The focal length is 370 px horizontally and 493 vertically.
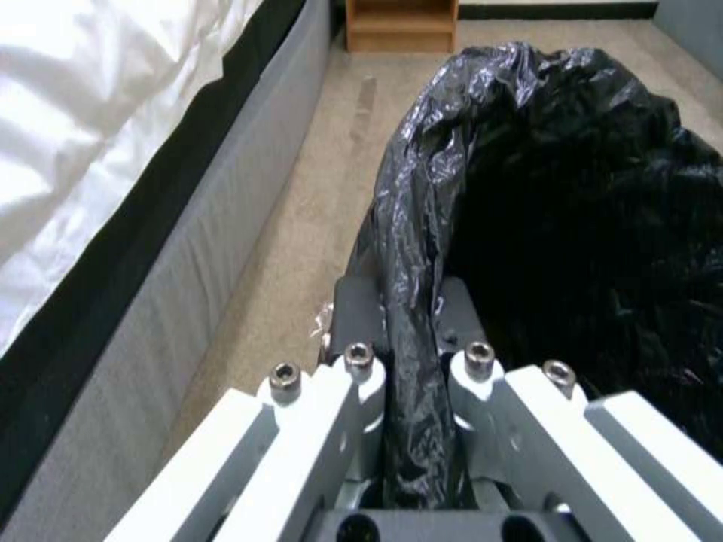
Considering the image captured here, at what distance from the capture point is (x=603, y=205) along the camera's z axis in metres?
0.173

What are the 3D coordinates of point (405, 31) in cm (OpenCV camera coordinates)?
(15.8, -65.4, 134.4)

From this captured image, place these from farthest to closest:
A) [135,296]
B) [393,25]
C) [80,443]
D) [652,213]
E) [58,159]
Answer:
[393,25]
[135,296]
[80,443]
[58,159]
[652,213]

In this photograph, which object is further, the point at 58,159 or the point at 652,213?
the point at 58,159

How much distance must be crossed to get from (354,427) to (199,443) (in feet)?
0.111

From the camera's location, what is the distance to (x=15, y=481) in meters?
0.292

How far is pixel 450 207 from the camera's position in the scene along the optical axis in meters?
0.118

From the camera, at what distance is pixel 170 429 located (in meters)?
0.512

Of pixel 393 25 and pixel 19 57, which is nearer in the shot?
pixel 19 57

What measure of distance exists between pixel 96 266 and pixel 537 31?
1.648m

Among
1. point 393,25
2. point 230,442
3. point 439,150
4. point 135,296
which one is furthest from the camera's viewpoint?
point 393,25

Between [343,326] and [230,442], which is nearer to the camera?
[230,442]

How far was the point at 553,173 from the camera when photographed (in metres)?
0.165

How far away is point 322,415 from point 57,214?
0.966 feet

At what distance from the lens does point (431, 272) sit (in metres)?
0.108

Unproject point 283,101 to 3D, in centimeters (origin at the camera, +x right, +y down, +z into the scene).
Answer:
(-17.7, -28.4, 82.3)

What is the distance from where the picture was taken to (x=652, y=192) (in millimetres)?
165

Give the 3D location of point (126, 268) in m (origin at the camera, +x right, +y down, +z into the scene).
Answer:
(-0.260, -0.001, 0.401)

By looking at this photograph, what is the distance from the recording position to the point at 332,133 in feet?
3.362

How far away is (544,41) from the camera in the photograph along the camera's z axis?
4.611ft

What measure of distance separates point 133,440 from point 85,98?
299 mm

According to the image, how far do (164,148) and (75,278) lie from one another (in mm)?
167

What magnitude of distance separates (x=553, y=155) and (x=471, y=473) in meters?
0.114
